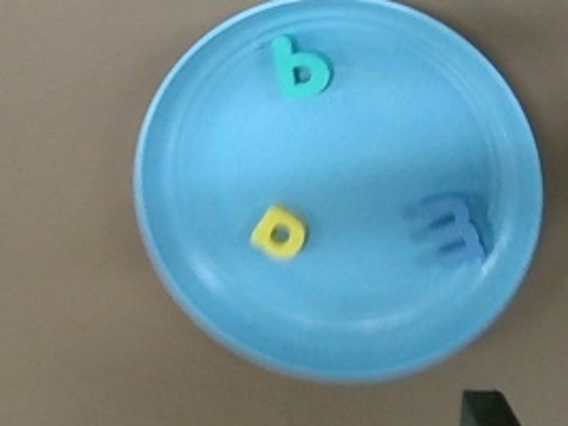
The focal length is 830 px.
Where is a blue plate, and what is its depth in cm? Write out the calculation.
Pixel: (343, 111)
Edge pixels: (135, 187), (541, 187)
Span in pixels = 541 − 135 = 406 px
True span ≈ 19.5 cm
Distance from the camera = focal length × true span / span in pixels = 830 × 19.5 / 406 = 39.9 cm
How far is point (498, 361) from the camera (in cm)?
42.9
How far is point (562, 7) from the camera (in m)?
0.384
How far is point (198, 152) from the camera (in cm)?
41.8
